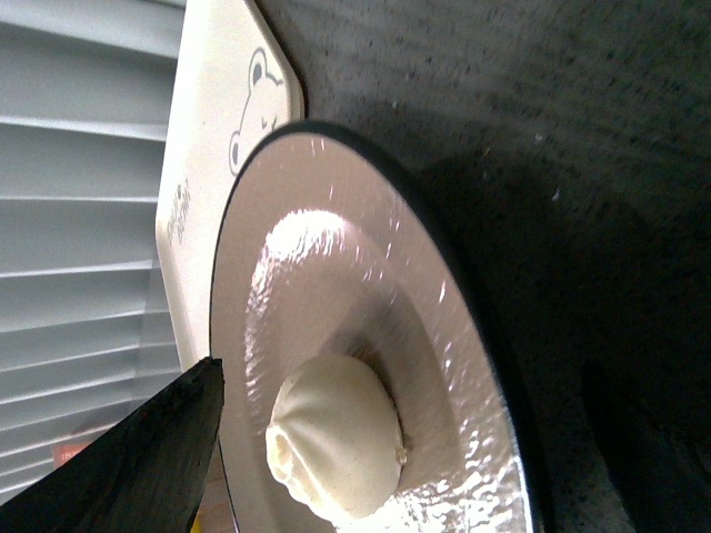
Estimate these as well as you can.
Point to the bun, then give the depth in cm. (x=334, y=450), 14.1 cm
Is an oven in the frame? no
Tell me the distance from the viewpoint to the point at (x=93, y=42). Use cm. 45.6 cm
